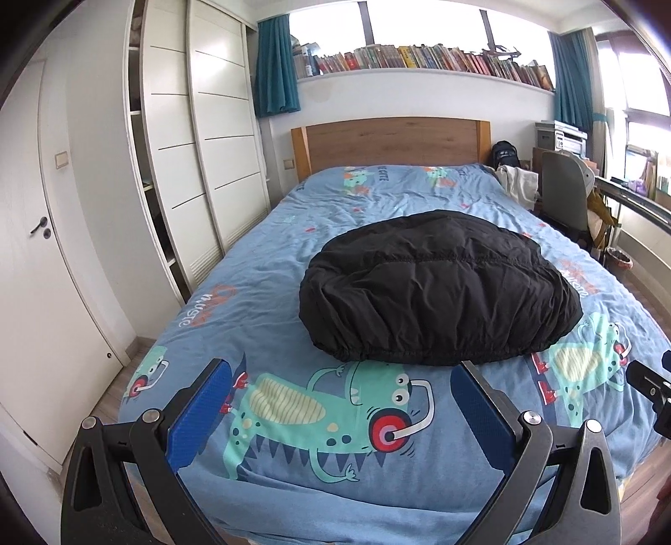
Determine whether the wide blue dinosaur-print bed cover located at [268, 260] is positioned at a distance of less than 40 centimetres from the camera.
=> no
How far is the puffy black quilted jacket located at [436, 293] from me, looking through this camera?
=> 36.7 centimetres
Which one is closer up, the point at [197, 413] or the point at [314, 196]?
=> the point at [197, 413]
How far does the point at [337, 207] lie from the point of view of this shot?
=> 124.9 centimetres
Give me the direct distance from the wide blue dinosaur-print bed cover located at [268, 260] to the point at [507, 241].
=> 69.1 centimetres
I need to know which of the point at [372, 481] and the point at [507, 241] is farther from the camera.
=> the point at [507, 241]
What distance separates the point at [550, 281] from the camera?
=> 34.9 centimetres
